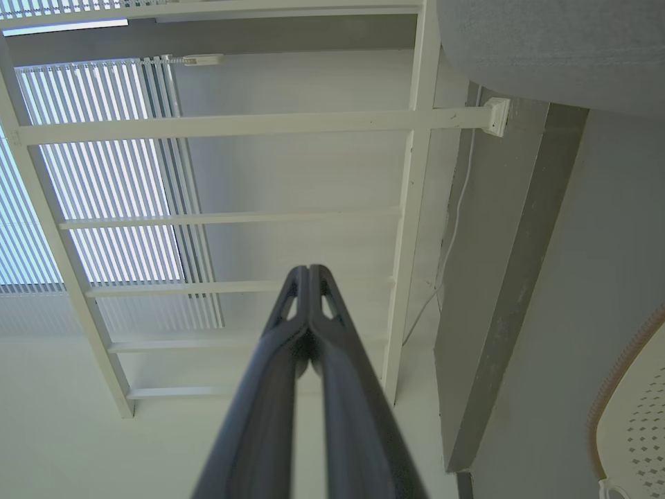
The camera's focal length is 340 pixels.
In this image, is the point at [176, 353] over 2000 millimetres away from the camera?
No

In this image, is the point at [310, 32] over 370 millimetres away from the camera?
Yes

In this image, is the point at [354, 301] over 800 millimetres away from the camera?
Yes

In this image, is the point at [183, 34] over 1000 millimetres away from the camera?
No

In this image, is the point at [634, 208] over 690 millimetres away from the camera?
No

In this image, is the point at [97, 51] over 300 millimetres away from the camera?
Yes

